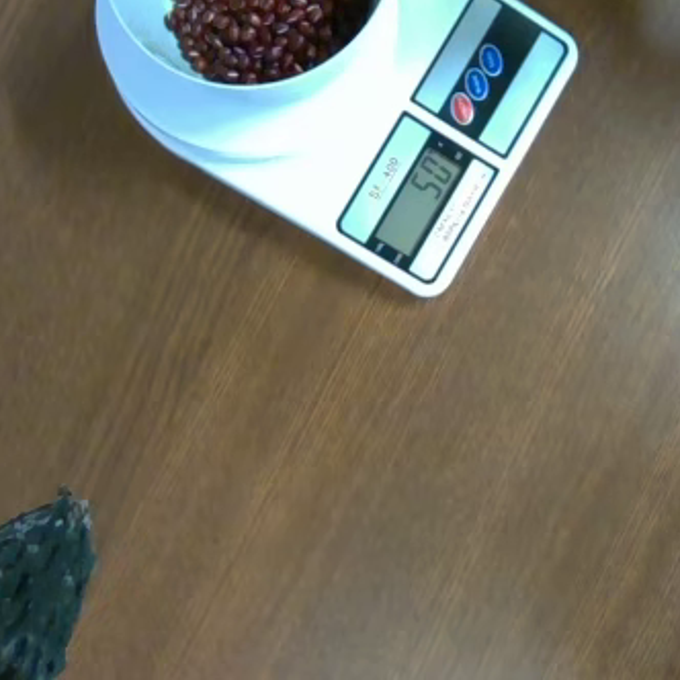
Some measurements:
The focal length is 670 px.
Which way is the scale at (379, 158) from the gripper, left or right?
Going by the photo, left.

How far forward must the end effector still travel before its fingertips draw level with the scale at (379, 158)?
0.254 metres in the pointing direction.

